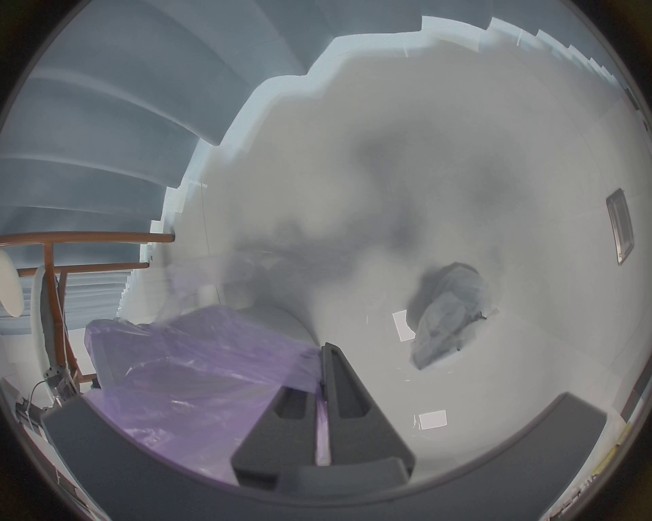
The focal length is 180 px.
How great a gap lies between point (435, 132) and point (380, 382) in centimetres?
35.2

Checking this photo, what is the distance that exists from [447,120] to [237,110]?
388 mm

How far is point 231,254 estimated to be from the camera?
32.1 cm

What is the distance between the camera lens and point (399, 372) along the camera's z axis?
20.4 centimetres

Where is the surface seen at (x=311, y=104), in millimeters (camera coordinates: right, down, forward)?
(-23, -267, 241)

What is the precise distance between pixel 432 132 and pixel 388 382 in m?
0.345

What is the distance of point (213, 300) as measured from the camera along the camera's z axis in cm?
35.4

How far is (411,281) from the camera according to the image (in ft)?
0.655

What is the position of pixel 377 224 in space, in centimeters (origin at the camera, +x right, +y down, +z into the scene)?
(6.6, -4.6, 21.4)

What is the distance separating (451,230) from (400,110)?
0.181 metres

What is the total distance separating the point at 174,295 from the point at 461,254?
0.706 metres

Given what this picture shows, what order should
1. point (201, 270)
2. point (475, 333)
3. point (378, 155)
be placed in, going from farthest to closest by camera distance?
point (201, 270), point (378, 155), point (475, 333)

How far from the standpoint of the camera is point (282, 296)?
0.894 feet

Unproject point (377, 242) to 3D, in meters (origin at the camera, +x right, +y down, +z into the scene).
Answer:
(0.067, -0.023, 0.215)

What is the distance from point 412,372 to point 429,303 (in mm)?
100

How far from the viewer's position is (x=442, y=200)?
18.1 cm

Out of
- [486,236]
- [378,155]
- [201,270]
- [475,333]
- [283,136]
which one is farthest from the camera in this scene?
[201,270]

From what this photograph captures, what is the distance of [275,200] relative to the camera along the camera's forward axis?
0.273m

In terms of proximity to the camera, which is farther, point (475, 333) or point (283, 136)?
point (283, 136)

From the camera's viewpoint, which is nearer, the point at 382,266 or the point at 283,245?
the point at 382,266

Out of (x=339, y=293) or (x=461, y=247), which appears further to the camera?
(x=339, y=293)

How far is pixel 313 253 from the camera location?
0.250 m

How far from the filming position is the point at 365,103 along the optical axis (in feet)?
0.679
